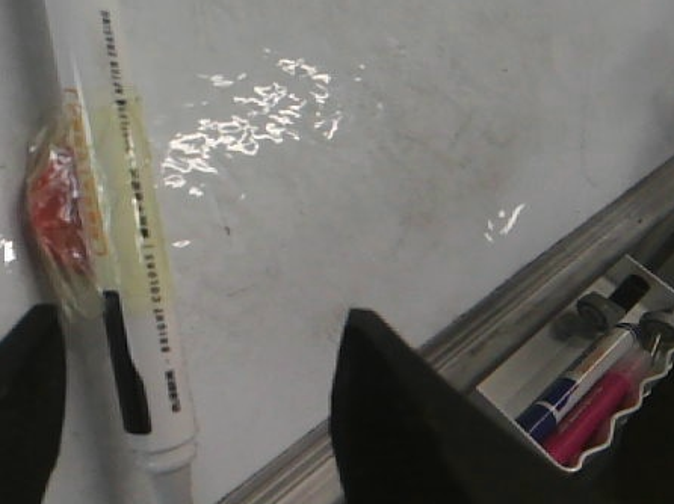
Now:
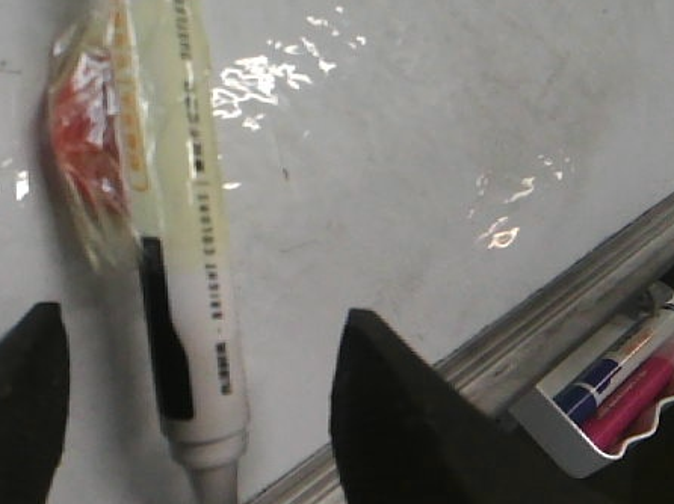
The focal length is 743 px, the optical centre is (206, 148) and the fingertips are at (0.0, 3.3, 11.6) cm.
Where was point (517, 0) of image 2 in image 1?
[423, 69]
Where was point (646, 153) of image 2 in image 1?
[556, 188]
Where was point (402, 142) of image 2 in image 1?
[328, 197]
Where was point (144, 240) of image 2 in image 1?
[105, 293]
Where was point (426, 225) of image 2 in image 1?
[354, 265]
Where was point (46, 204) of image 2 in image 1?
[29, 270]
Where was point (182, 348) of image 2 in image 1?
[139, 377]
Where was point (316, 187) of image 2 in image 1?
[254, 240]
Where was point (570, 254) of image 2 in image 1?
[490, 282]
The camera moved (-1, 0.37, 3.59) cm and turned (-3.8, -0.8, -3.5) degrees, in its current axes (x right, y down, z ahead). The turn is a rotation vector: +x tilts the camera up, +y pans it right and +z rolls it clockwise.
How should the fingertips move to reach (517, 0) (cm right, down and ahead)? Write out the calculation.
Match in image 1: (423, 69)
Lens distortion: small
With the camera's turn undone = (423, 69) rotated by (3.8, 0.8, 3.5) degrees = (442, 32)
Shift in x = 442 - 517 = -75 px
Pixels from centre = 442 - 206 = 236 px
Depth = (focal length × move right - pixels from centre × move ahead) / shift = (743 × (-1) - 236 × 3.59) / (-75) = (-743 - 847.24) / (-75) = -1590.24 / (-75) = 21.2 cm
Right of the camera = (x - centre x) × depth / focal length = (517 - 206) × 21.2 / 743 = 8.9 cm
Down from the camera = (y - centre y) × depth / focal length = (0 - 148) × 21.2 / 743 = -4.2 cm
From the fingertips = (right, down, depth) - fingertips = (8.9, -4.2, 21.2) - (0.0, 3.3, 11.6) = (8.9, -7.5, 9.6) cm
Is that point where the fingertips would close? no
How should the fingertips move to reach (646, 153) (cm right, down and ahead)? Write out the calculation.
Match in image 1: (556, 188)
Lens distortion: small
With the camera's turn undone = (556, 188) rotated by (3.8, 0.8, 3.5) degrees = (566, 161)
Shift in x = 566 - 646 = -80 px
Pixels from centre = 566 - 206 = 360 px
Depth = (focal length × move right - pixels from centre × move ahead) / shift = (743 × (-1) - 360 × 3.59) / (-80) = (-743 - 1292.4) / (-80) = -2035.4 / (-80) = 25.4 cm
Right of the camera ≈ 14.8 cm
Down from the camera ≈ 0.2 cm
From the fingertips = (right, down, depth) - fingertips = (14.8, 0.2, 25.4) - (0.0, 3.3, 11.6) = (14.8, -3.1, 13.8) cm
Is that point where the fingertips would close? no
